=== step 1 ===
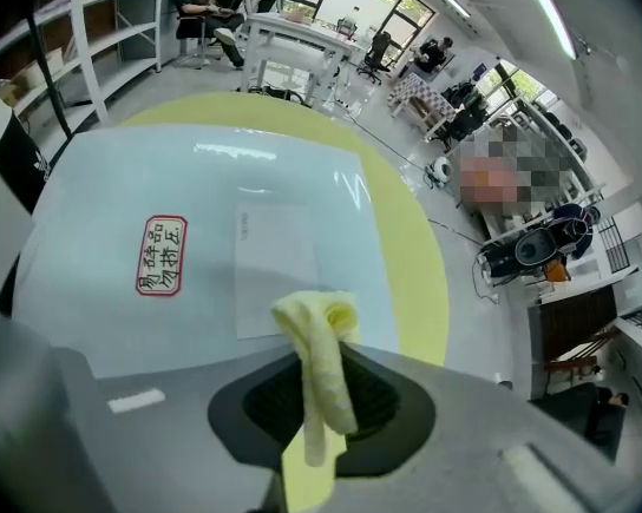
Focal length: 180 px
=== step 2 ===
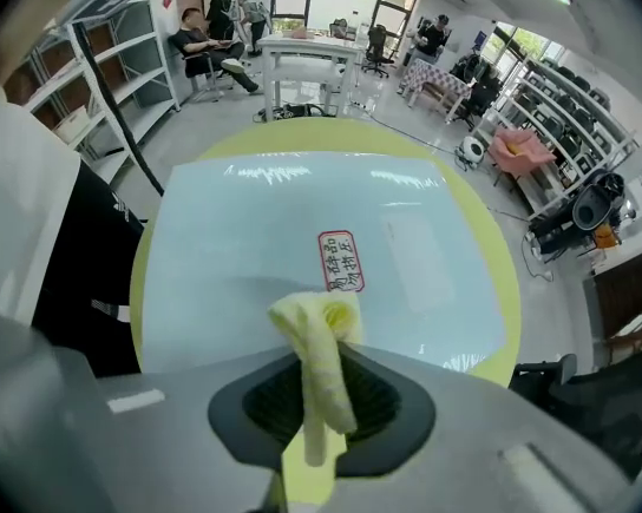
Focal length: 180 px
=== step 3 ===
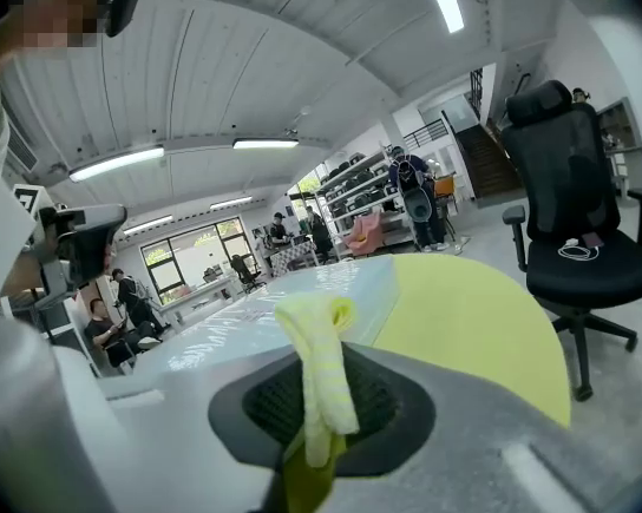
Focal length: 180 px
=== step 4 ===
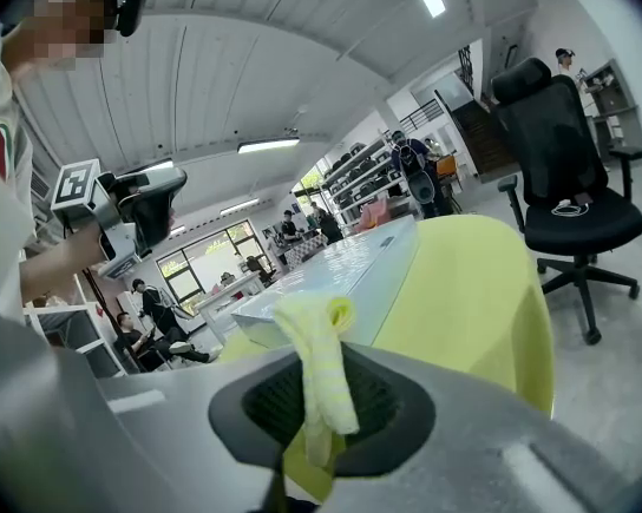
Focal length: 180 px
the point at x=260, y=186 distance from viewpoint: 4.53 m
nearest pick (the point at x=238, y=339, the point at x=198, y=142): the point at x=238, y=339
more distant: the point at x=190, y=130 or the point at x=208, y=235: the point at x=208, y=235
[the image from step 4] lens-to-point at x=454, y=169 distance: 2.87 m
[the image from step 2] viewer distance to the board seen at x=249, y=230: 0.13 m
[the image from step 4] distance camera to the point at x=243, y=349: 0.27 m
